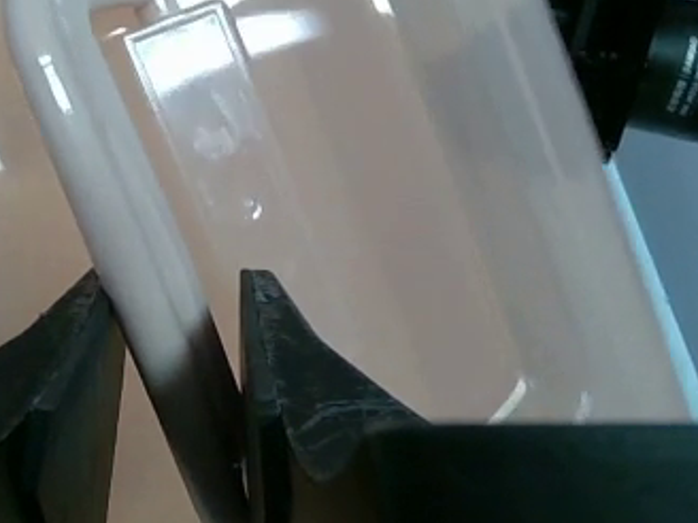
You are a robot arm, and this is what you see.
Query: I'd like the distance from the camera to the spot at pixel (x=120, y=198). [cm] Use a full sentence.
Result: The camera sees the spot at pixel (x=120, y=198) at a depth of 12.4cm.
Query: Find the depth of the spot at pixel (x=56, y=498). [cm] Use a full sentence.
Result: In this image, the depth of the spot at pixel (x=56, y=498) is roughly 8.3cm.
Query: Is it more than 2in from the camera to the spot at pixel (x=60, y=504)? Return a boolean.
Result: true
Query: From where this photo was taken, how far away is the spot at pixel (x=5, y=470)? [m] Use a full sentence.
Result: The camera sees the spot at pixel (x=5, y=470) at a depth of 0.066m.
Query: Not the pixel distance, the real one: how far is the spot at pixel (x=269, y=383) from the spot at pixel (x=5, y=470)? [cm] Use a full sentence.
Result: distance from the spot at pixel (x=269, y=383) to the spot at pixel (x=5, y=470) is roughly 3.4cm
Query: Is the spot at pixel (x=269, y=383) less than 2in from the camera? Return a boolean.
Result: false
